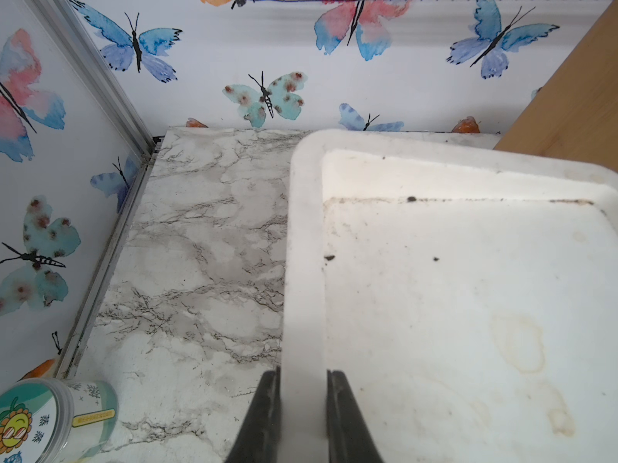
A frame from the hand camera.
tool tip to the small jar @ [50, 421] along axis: 3.0 in
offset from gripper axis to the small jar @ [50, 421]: Left by 9.0 in, down by 6.4 in
